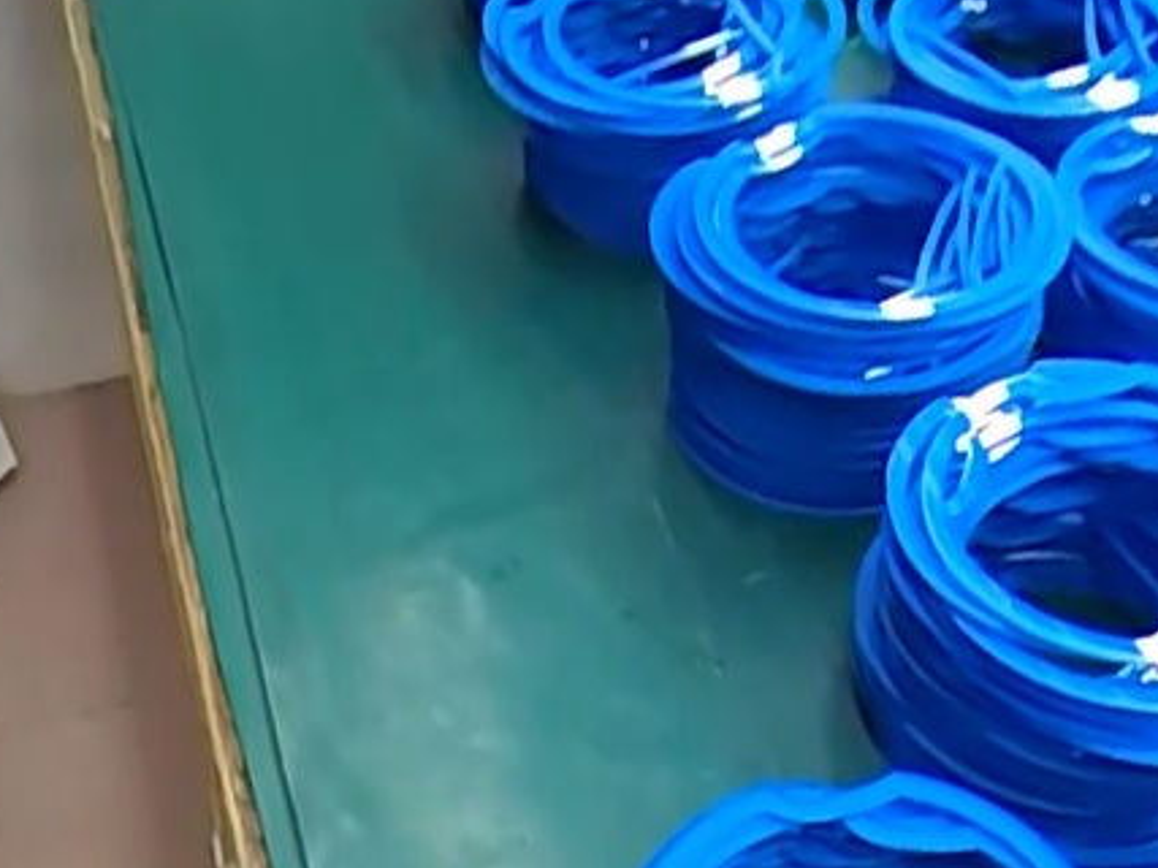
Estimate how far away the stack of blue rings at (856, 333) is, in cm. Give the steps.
Opposite edges: (650, 253), (1067, 253)
Actual size ~ 11.7 cm
Size in the image = 1067 - 650 = 417 px
Focal length ~ 1650 px
Depth = focal length * actual size / size in the image = 1650 * 11.7 / 417 = 46.3 cm
